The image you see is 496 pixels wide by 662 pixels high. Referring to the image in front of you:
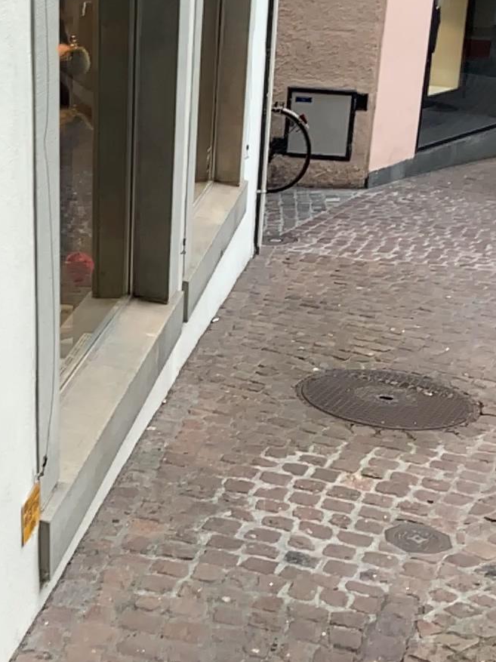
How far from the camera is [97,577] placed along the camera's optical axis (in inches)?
124

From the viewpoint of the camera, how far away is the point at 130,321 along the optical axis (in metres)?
4.32

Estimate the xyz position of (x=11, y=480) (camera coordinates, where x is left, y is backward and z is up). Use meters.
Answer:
(0.53, -2.69, -0.34)

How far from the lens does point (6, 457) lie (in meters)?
2.64

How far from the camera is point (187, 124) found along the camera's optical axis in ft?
14.5

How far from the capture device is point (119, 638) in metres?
2.87

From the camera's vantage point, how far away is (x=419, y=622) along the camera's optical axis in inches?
122

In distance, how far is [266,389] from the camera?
479 cm

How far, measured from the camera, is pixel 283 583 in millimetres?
3245

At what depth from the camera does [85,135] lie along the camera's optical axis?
443 centimetres
